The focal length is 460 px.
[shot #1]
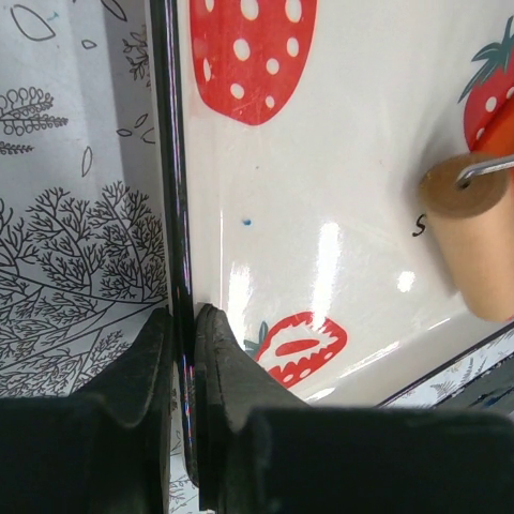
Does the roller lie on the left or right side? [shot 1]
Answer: right
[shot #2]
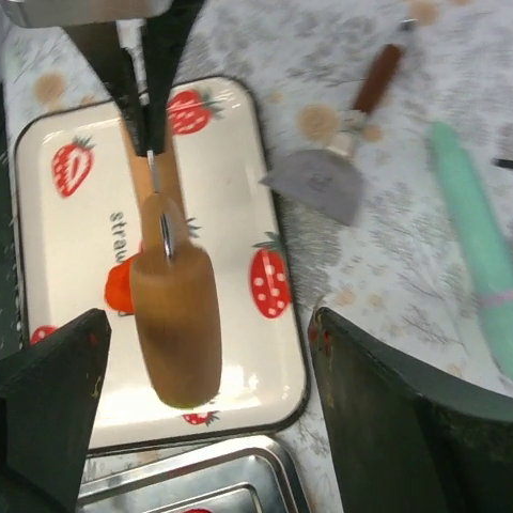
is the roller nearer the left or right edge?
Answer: left
